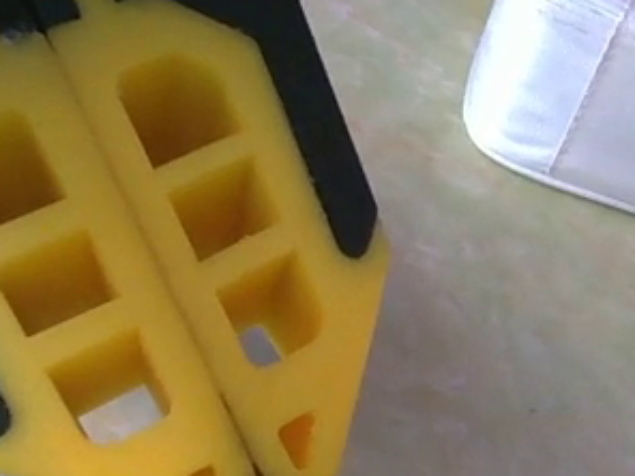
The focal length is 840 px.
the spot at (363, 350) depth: 3.8 inches.
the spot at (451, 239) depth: 13.9 inches.
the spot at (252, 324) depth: 4.1 inches.
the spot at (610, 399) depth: 12.0 inches.
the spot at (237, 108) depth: 3.6 inches.
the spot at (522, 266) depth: 13.7 inches.
